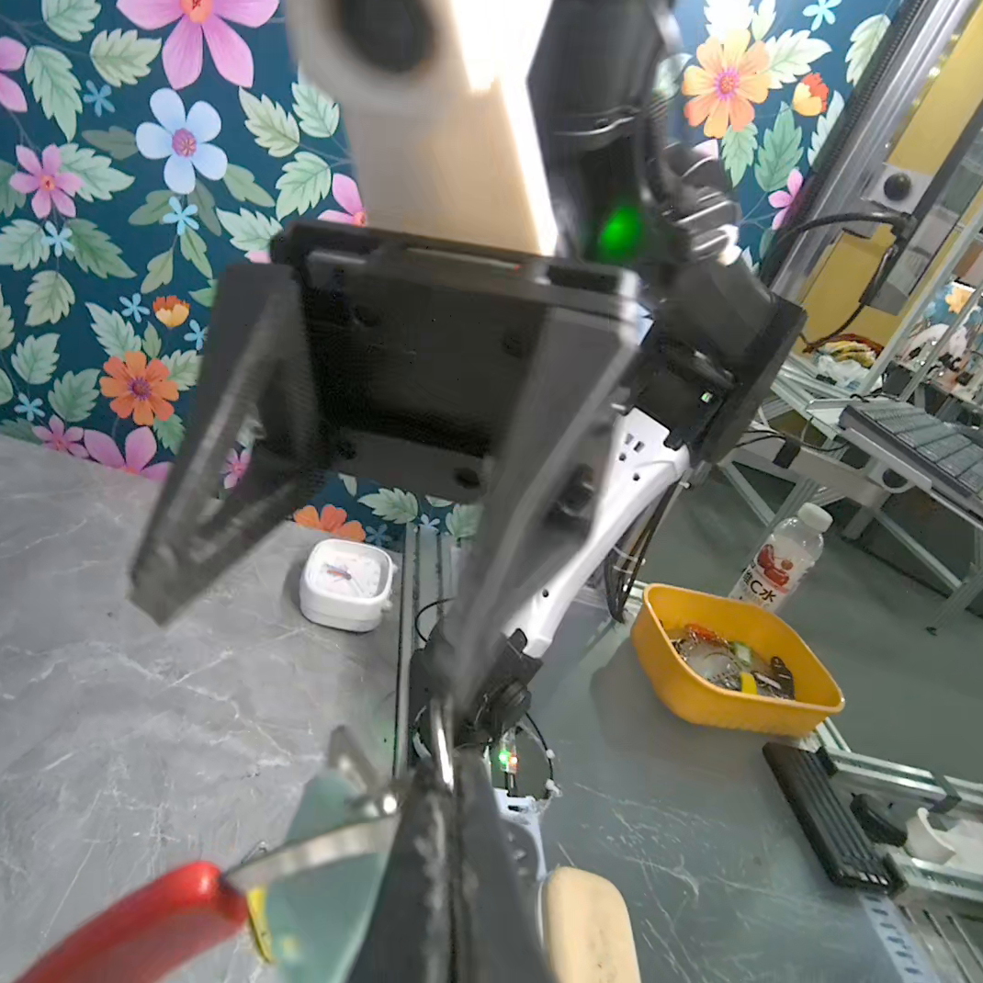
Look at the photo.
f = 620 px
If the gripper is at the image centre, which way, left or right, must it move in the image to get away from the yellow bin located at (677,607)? left
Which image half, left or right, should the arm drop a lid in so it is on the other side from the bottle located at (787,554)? left
